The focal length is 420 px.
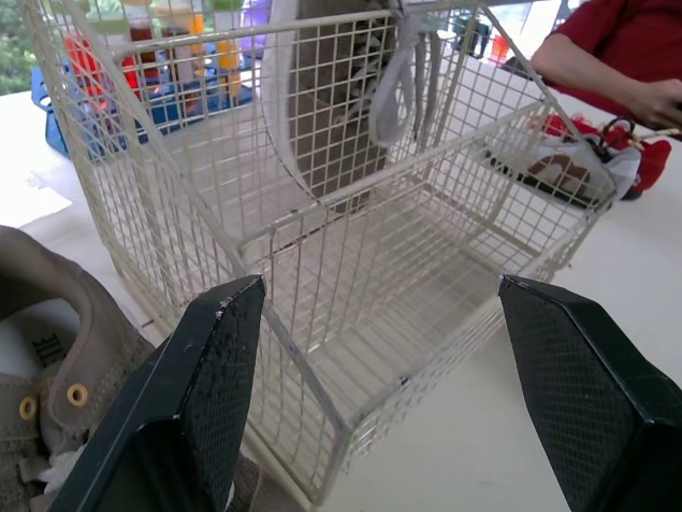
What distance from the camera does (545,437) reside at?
3.12 inches

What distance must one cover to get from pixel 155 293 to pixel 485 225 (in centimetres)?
27.4

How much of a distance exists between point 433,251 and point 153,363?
30.1 centimetres

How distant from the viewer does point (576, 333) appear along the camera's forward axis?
7.0 cm

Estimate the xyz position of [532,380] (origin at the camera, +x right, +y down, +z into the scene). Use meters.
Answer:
(0.039, 0.025, 0.086)

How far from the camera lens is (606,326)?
7.0cm

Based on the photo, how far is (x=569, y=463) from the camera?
0.234 ft

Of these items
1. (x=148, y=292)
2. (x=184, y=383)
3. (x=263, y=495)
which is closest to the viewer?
(x=184, y=383)

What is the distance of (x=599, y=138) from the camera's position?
0.447 m

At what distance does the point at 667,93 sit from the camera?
788mm

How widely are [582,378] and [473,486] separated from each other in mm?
169

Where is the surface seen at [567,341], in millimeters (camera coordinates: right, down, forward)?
(39, 15, 72)

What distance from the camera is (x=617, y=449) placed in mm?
60

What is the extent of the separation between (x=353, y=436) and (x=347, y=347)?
0.454 feet

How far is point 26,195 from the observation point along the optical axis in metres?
0.348

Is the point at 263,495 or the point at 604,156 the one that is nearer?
the point at 263,495

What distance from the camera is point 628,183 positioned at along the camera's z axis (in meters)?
0.391

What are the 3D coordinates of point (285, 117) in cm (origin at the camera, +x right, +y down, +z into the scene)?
(-3.6, -8.9, 27.4)

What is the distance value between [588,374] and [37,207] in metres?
0.396

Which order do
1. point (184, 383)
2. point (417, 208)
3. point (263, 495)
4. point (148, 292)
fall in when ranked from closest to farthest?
point (184, 383), point (263, 495), point (148, 292), point (417, 208)

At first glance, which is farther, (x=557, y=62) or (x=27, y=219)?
(x=557, y=62)

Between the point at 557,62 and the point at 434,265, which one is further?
the point at 557,62

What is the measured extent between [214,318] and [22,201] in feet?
1.191
